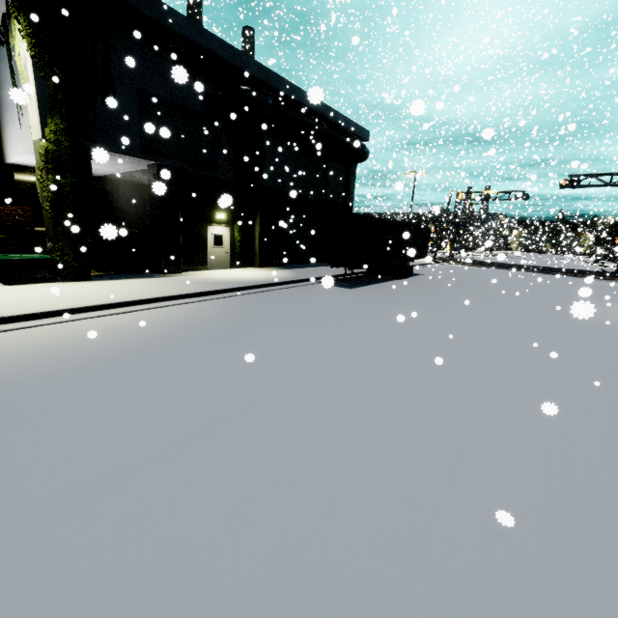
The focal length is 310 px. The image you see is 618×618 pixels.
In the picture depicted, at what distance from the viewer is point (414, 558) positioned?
2.61 meters

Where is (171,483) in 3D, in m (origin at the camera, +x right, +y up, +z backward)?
(-1.43, -1.81, -3.21)

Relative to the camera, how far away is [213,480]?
10.8 feet

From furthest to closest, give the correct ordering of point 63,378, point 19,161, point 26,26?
point 19,161 > point 26,26 > point 63,378

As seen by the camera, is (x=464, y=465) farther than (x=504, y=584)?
Yes

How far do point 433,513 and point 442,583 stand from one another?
0.66m

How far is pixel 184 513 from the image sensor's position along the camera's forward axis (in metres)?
2.89

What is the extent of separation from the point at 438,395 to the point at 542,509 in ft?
7.48

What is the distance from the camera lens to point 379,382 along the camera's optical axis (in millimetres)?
5707

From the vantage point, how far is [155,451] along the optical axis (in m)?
3.66

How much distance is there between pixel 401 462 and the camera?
3725 mm

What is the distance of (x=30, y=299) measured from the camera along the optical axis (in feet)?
29.4

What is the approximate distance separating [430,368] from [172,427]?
499 cm

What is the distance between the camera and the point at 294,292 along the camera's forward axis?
1383cm

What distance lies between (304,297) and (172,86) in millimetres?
11246

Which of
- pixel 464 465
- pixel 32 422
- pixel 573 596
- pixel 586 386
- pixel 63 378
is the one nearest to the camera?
pixel 573 596

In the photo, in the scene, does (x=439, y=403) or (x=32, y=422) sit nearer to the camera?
(x=32, y=422)

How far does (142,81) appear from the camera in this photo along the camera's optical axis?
12875mm

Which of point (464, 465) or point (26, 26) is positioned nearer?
point (464, 465)

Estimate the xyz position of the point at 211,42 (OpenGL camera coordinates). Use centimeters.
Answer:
(-430, 1183, -1369)

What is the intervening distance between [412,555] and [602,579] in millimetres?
1516

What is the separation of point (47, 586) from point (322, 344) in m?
5.84

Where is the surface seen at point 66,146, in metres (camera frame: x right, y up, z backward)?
(-8.54, 5.72, -10.87)
